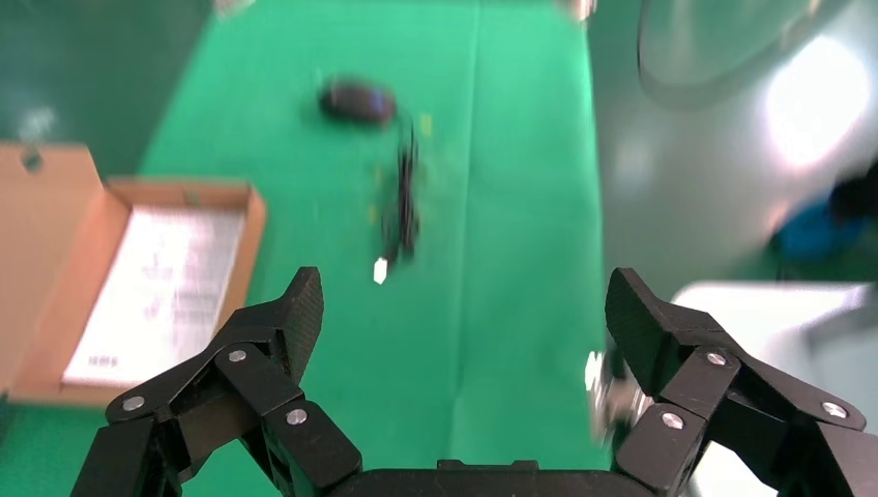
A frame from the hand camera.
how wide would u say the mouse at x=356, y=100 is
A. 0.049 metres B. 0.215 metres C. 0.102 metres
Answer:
A. 0.049 metres
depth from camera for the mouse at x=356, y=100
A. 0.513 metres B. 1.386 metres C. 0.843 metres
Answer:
A. 0.513 metres
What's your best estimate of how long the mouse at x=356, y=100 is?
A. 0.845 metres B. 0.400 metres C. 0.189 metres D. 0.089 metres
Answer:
D. 0.089 metres
